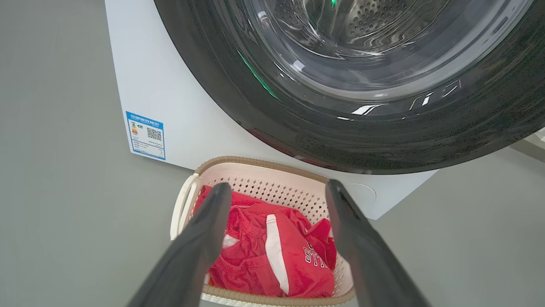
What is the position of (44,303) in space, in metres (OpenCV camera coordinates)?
(-0.301, 0.197, 0.322)

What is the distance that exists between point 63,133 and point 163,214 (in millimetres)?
266

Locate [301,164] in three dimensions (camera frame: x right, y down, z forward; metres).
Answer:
(0.054, 0.021, 0.448)

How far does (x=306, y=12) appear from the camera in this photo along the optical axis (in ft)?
0.96

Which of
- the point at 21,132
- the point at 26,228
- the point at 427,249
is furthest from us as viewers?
the point at 427,249

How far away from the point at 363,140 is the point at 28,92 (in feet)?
2.21

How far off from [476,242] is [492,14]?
0.67 metres

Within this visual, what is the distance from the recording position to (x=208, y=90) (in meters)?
0.33

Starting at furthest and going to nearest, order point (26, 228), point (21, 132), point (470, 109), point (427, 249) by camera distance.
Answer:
point (427, 249) → point (21, 132) → point (26, 228) → point (470, 109)

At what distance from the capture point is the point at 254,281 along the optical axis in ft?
1.19

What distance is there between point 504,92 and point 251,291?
0.42 metres

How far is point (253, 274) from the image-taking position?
367 mm

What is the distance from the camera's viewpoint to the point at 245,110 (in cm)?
34.0

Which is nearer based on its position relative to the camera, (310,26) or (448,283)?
(310,26)

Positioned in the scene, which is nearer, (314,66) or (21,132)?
(314,66)

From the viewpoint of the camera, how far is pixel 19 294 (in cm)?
32.0

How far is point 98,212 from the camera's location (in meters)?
0.42

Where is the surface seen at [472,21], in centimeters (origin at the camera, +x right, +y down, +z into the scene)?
(23.1, -15.2, 25.6)

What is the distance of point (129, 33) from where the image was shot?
1.032ft

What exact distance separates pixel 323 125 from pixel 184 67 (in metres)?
0.21

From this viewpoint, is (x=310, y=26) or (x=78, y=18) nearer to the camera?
(x=310, y=26)

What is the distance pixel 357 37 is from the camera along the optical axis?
0.997 ft
